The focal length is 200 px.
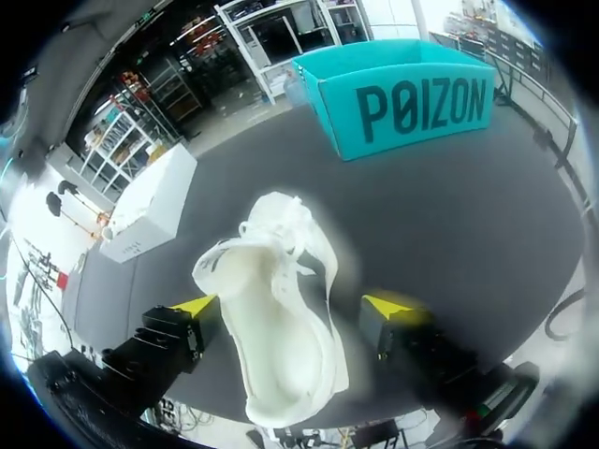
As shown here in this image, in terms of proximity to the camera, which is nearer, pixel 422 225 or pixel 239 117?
pixel 422 225

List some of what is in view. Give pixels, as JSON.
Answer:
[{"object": "shoe", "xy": [276, 310]}]

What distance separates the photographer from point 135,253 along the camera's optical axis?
45.5cm

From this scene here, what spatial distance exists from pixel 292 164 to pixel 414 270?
0.292 metres

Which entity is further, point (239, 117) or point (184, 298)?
point (239, 117)

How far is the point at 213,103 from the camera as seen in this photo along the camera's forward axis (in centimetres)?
379.5

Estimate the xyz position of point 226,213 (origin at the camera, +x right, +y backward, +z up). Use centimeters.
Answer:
(-13.2, -38.1, 2.6)

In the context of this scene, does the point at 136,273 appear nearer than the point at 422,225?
No

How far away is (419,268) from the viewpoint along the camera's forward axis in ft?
0.668

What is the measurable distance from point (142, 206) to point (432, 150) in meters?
0.645

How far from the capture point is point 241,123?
2.491 m

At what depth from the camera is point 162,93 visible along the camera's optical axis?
3.357 metres

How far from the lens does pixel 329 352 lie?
13.8 centimetres

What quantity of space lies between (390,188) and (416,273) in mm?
136

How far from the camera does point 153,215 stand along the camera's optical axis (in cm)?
36.2

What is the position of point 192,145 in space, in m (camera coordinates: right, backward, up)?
(-1.744, -2.909, 1.413)

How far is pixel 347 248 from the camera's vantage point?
255 mm

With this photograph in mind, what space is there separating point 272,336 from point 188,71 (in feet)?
18.086
